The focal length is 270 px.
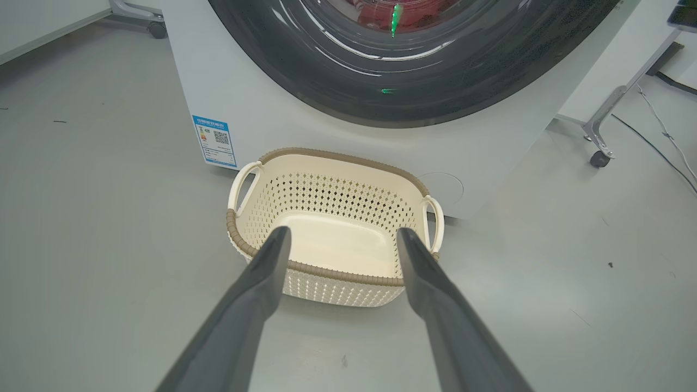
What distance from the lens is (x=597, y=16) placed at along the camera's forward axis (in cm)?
25.4

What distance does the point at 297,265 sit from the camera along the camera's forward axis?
31.0 cm

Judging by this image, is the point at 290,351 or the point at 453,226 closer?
the point at 290,351

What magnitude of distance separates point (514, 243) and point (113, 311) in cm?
77.0

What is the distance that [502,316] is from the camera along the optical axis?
0.486m

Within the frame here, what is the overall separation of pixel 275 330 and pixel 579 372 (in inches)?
20.45

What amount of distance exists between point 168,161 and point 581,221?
1059 millimetres

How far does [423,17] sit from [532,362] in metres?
0.567

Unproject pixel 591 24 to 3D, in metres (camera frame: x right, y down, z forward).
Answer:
(0.253, -0.195, 0.260)

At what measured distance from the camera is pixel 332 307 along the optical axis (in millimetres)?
443

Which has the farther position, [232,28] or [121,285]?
[121,285]

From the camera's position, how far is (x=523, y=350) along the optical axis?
44.9 cm

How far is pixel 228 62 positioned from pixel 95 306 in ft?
1.353

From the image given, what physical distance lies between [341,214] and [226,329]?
19.04 inches

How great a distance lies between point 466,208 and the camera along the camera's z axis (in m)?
0.556

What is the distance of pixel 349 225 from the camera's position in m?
0.553

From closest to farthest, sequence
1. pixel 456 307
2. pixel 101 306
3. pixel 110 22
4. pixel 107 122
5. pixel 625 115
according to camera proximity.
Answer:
pixel 456 307, pixel 101 306, pixel 107 122, pixel 110 22, pixel 625 115

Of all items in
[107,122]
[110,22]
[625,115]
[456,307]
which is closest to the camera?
[456,307]

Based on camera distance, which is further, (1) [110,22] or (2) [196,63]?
(1) [110,22]

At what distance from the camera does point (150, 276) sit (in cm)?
42.2

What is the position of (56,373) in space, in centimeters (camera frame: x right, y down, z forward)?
(-37.9, 21.1, 31.9)

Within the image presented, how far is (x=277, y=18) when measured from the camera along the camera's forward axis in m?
0.322

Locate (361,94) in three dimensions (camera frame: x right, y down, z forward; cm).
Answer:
(1.8, -15.8, 35.9)
